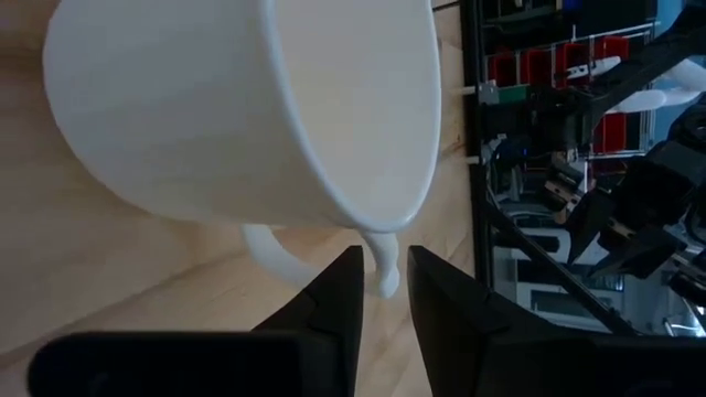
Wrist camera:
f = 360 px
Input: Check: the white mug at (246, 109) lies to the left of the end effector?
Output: yes
